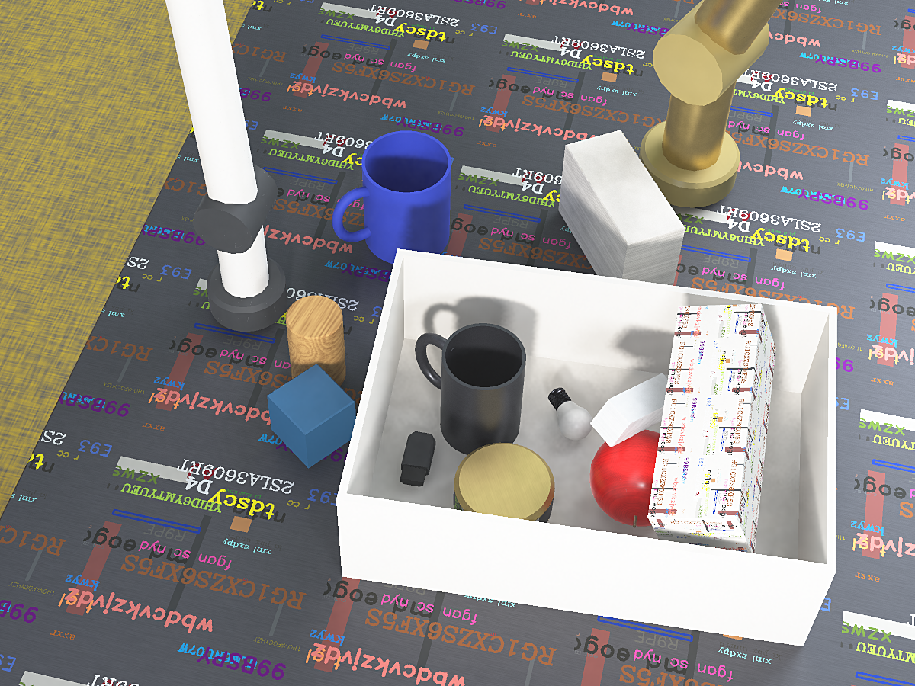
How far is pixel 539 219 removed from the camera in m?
1.511

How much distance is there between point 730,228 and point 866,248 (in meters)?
0.134

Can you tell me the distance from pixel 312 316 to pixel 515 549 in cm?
28.7

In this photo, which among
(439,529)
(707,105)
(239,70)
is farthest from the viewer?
(239,70)

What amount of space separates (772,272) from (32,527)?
72.7 centimetres

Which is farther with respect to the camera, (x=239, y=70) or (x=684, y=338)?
(x=239, y=70)

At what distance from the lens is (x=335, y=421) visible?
4.279 ft

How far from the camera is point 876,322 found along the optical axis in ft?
4.725

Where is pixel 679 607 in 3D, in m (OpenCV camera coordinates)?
(0.177, 0.211, 1.213)

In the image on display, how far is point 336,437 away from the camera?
1322 millimetres

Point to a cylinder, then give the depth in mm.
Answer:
(316, 337), 1308 mm

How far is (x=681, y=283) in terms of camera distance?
1464mm

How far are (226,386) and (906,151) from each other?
2.448 ft

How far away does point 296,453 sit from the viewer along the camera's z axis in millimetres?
1329

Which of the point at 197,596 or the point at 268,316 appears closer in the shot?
the point at 197,596

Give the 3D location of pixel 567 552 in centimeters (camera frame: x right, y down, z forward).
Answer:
(8.5, 16.2, 117.4)

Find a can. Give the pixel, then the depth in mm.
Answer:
[505,483], 1275 mm

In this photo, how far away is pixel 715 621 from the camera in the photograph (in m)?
1.221

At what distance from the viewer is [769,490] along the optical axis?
131.8 cm
